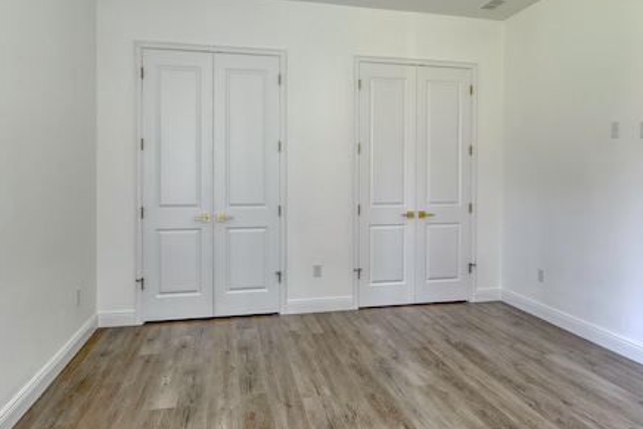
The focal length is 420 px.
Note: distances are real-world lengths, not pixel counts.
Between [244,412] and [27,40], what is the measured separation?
2.29 meters

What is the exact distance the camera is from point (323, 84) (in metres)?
3.85

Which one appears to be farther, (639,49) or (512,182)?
(512,182)

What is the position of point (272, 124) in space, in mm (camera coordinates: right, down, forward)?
(-435, -822, 3806)

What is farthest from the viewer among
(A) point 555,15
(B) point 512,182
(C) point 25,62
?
(B) point 512,182

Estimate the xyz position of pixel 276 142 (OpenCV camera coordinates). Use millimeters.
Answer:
(-395, -663, 3820)

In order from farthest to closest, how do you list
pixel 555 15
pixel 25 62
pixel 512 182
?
pixel 512 182 → pixel 555 15 → pixel 25 62

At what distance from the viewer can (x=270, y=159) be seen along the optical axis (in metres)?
3.83

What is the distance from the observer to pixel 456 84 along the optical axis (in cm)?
408

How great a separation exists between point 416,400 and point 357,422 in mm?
408

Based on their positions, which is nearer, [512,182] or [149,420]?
[149,420]

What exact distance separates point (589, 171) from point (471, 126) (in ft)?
4.16

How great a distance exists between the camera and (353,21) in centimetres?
384

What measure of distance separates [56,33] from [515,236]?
161 inches

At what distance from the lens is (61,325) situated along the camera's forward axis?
9.55 ft

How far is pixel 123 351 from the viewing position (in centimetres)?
321

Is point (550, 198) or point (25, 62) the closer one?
point (25, 62)

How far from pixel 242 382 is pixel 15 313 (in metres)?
1.26

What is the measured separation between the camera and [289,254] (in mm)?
3926

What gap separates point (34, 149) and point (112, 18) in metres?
1.67

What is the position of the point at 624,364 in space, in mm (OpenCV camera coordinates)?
(2061, 1013, 2832)

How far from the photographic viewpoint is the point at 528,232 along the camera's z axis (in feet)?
12.8

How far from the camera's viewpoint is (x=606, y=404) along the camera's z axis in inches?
92.2
